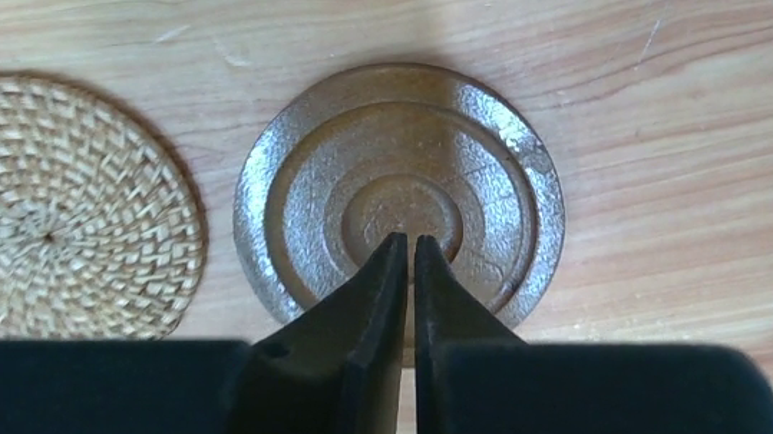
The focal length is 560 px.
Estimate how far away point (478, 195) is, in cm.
18.6
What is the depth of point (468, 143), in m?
0.181
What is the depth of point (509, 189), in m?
0.185
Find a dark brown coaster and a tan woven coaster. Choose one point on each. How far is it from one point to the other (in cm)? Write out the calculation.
Dark brown coaster: at (405, 148), depth: about 18.1 cm
Tan woven coaster: at (92, 227), depth: about 18.7 cm
Offset in the image plane: about 10.9 cm
Depth offset = 18.7 - 18.1 = 0.6 cm
Straight-line distance = sqrt(offset in the image plane^2 + depth offset^2) = sqrt(10.9^2 + 0.6^2) = 10.9 cm
